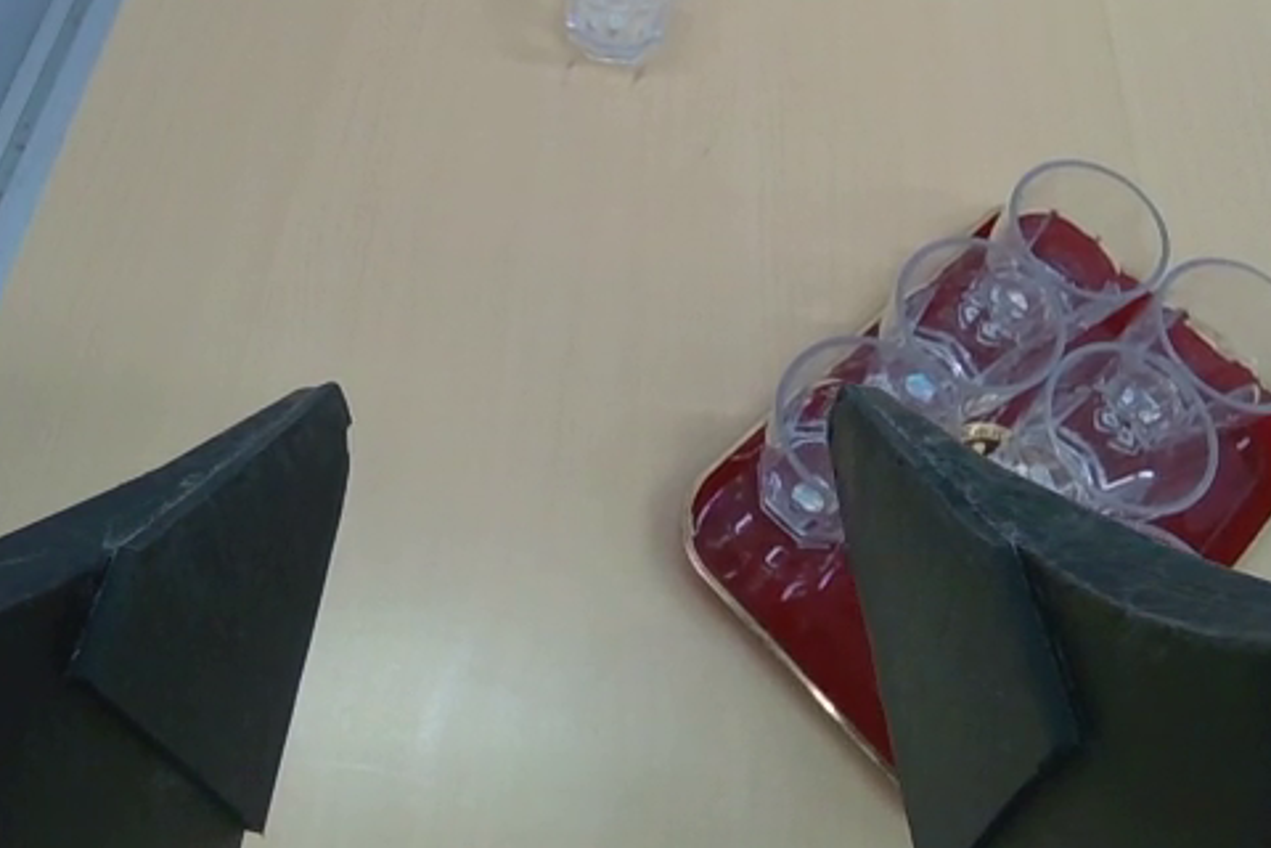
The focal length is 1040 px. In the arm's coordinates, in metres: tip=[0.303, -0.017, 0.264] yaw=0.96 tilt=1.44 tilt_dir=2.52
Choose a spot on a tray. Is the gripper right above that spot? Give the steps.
Tray: pixel (790, 594)
Going straight down, the gripper lands at: (541, 714)
Offset right in the image ≈ 0.091 m
Offset up in the image ≈ 0.042 m
Image right, in the arm's axes = (cos(yaw), sin(yaw)) = (cos(0.96), sin(0.96)) = (0.574, 0.819)
Image up, in the arm's axes = (-sin(yaw), cos(yaw)) = (-0.819, 0.574)
Move = offset right × image right + offset up × image up = 0.091 × (0.574, 0.819) + 0.042 × (-0.819, 0.574) = (0.018, 0.099) m
New position = tip + move = (0.303, -0.017) + (0.018, 0.099) = (0.321, 0.082) m
Distance to move = √(0.018² + 0.099²) = 0.101 m
Lined up (within 0.02 m)? 0.101 ≥ 0.02, so no
